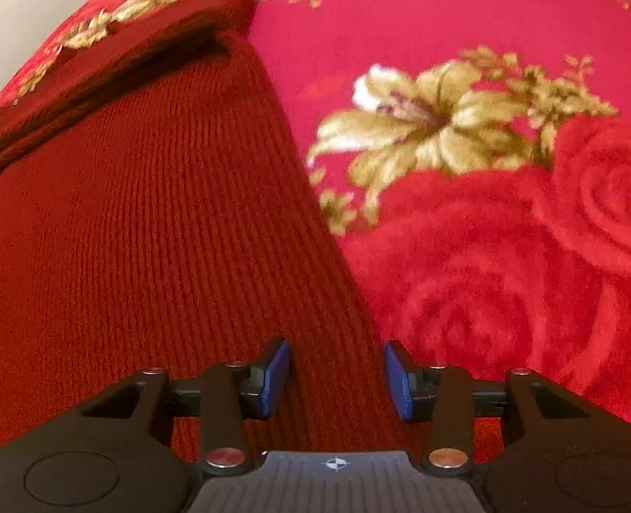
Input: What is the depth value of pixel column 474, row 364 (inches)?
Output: around 5.7 inches
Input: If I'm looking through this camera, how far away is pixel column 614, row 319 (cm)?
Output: around 13.6 centimetres
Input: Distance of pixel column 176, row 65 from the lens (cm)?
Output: around 29.2 centimetres
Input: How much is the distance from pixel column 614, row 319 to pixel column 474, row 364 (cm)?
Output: around 7.6 centimetres
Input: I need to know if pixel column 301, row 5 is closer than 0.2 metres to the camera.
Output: nope
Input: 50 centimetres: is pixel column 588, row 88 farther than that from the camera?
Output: nope
